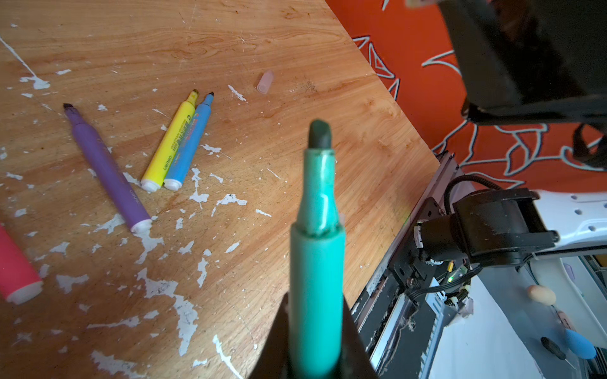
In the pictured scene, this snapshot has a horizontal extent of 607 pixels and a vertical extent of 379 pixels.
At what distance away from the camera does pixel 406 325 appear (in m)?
0.282

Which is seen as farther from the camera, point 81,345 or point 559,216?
point 559,216

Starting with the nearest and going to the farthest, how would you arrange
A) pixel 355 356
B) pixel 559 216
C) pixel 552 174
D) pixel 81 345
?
pixel 355 356, pixel 81 345, pixel 559 216, pixel 552 174

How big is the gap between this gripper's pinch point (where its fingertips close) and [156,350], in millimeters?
149

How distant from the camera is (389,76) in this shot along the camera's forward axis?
1.918 ft

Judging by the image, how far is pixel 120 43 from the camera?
0.764ft

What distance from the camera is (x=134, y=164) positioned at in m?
0.198

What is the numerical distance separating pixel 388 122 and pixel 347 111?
0.116 metres

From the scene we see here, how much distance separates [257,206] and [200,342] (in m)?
0.123

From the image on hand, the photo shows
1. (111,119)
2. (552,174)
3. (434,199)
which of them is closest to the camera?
(111,119)

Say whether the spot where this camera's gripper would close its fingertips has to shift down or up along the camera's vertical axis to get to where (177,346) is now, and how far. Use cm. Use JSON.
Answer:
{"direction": "down", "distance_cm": 7.0}

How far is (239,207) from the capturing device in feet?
0.762

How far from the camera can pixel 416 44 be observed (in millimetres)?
517

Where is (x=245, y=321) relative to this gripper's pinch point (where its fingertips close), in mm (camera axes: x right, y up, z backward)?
(-58, -69, -102)

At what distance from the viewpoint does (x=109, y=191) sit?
174 millimetres

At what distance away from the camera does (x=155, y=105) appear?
0.746 ft

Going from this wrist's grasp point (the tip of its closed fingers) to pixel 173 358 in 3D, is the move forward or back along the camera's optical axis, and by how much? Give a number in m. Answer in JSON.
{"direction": "forward", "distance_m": 0.070}

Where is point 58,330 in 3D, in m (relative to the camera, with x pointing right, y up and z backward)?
(-0.167, -0.092, -0.142)

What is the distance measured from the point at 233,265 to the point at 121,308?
0.084 metres

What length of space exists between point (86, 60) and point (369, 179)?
371 millimetres

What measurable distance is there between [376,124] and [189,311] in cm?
40.7

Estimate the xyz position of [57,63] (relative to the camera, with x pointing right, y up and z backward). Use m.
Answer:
(-0.232, 0.102, -0.196)

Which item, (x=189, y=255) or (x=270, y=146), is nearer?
(x=189, y=255)

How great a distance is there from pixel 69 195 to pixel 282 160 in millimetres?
197

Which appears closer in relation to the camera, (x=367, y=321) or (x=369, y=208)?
(x=367, y=321)

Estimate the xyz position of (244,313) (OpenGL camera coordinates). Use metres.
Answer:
(-0.059, -0.114, -0.198)

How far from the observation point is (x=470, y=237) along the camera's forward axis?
0.265 metres
